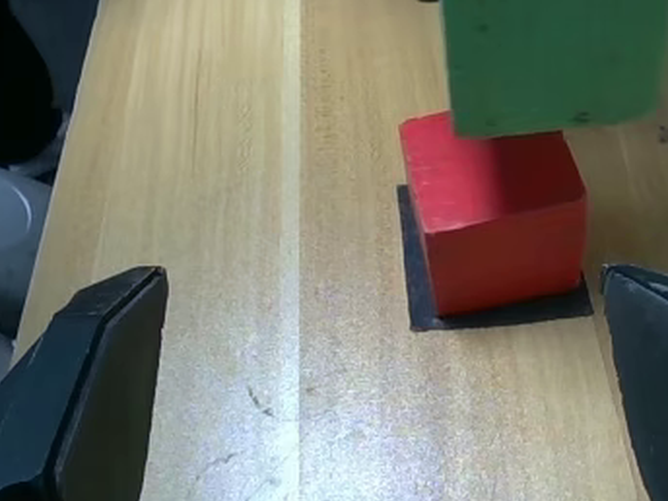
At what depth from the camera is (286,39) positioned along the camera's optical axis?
304 millimetres

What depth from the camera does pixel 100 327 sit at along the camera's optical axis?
0.099 metres

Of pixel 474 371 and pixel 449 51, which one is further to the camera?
pixel 474 371

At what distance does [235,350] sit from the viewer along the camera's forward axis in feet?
0.736

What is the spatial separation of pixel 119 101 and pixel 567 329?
0.622 ft

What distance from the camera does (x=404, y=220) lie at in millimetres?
242

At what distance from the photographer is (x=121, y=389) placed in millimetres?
101

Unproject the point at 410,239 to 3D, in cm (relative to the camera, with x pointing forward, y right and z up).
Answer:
(23.8, 2.4, 0.3)

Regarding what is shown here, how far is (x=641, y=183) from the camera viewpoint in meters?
0.236

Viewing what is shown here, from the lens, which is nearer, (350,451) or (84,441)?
(84,441)

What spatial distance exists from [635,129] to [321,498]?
0.153 meters

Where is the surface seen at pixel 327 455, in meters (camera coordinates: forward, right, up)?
(0.201, -0.002, -0.054)

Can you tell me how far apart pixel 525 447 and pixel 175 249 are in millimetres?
126

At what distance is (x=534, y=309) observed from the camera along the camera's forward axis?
0.217 m

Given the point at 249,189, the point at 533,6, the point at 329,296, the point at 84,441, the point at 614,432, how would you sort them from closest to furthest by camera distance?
the point at 84,441 → the point at 533,6 → the point at 614,432 → the point at 329,296 → the point at 249,189

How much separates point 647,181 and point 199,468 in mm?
157

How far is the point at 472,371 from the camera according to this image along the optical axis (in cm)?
20.9

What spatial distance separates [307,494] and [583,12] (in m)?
0.130

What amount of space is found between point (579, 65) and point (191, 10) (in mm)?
219

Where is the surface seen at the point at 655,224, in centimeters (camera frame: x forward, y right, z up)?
(22.6, 9.4, 0.8)

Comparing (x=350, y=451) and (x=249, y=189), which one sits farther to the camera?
(x=249, y=189)

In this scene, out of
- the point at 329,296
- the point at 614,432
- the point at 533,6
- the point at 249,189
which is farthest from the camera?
the point at 249,189

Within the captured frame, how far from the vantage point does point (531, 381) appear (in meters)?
0.204
